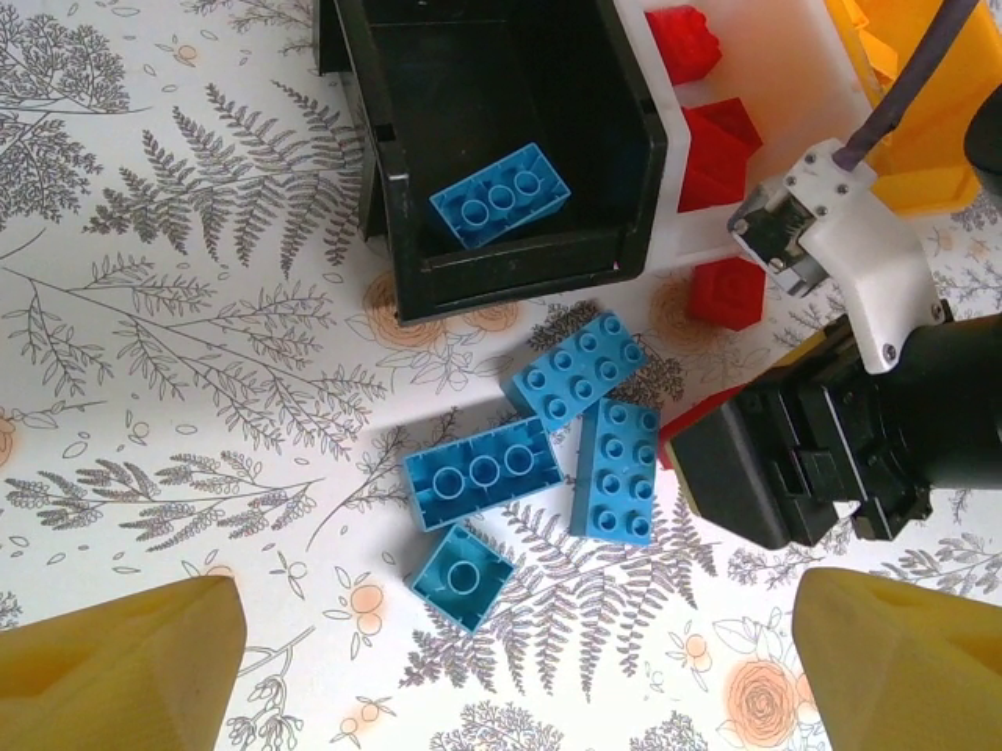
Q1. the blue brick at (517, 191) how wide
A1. 0.030 m

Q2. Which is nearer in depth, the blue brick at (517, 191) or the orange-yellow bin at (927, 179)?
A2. The blue brick, by the look of it.

